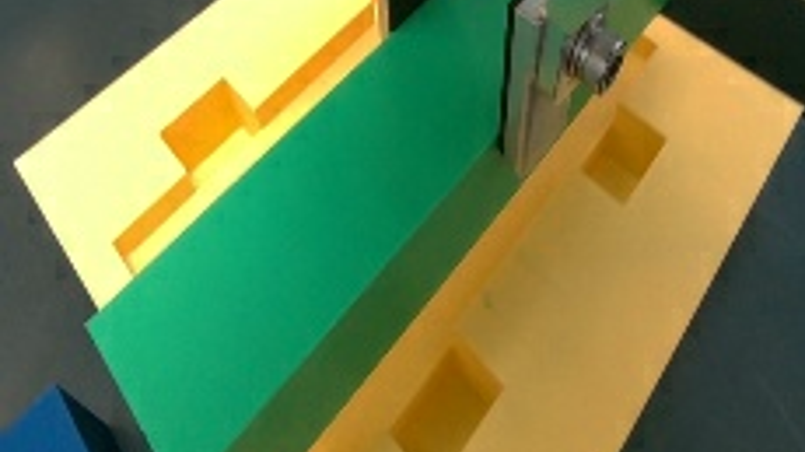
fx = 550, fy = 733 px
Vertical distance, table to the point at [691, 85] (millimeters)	54
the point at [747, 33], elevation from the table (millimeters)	22
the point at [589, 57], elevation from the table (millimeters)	149
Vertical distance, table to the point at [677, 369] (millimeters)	0
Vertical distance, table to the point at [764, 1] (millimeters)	38
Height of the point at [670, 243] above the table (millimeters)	55
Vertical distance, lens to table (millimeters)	222
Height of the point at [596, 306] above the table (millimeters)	55
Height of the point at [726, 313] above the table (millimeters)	0
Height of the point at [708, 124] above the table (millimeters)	54
